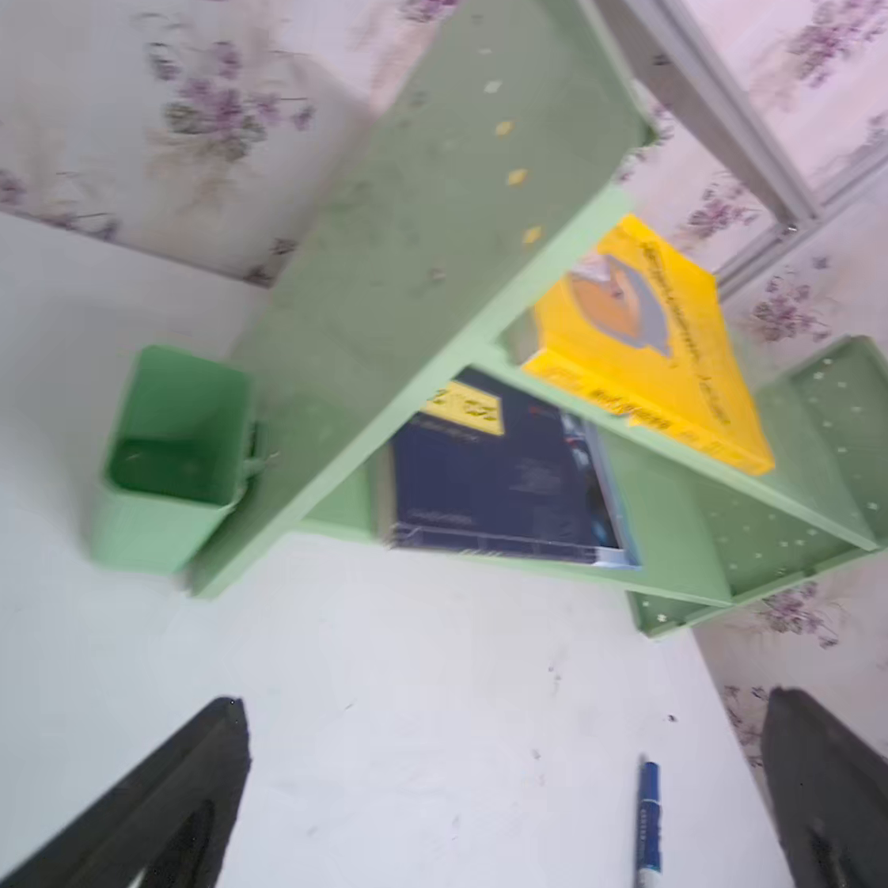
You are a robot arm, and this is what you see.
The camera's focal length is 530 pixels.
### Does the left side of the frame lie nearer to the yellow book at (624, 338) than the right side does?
No

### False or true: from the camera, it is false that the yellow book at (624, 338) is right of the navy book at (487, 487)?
False

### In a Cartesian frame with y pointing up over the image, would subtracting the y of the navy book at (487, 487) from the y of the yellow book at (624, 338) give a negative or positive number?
Positive

